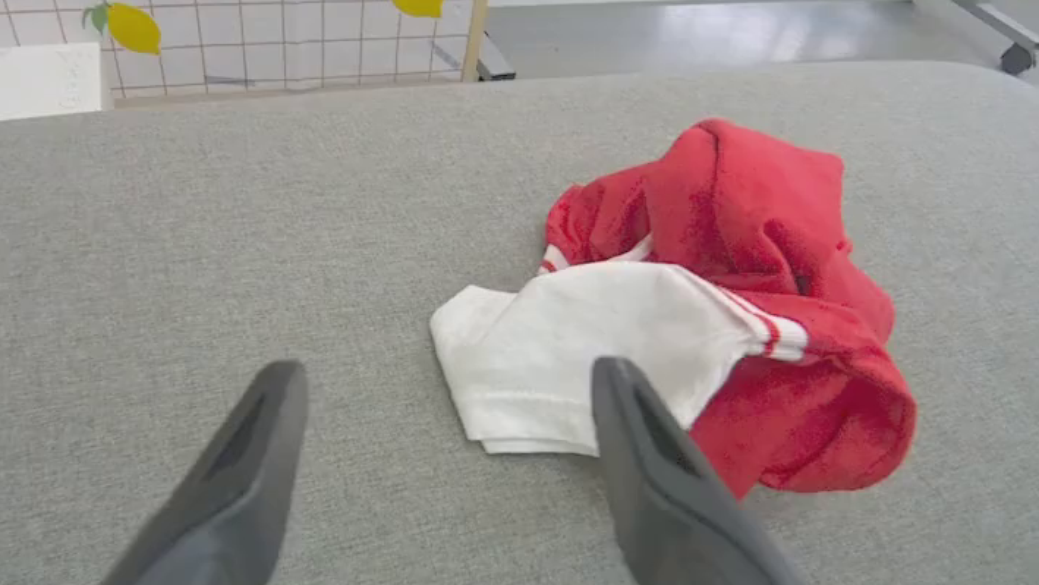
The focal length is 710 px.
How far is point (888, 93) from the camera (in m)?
0.510
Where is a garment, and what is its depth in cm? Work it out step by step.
Position in the image: (702, 282)
Edge pixels: (462, 420), (863, 275)
Span in the image = sqrt((863 - 462)^2 + (420 - 275)^2) = 426 px
True span: about 14.5 cm
Distance from the camera = focal length * true span / span in the image = 710 * 14.5 / 426 = 24.2 cm
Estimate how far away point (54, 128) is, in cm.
37.7
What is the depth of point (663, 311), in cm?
22.6
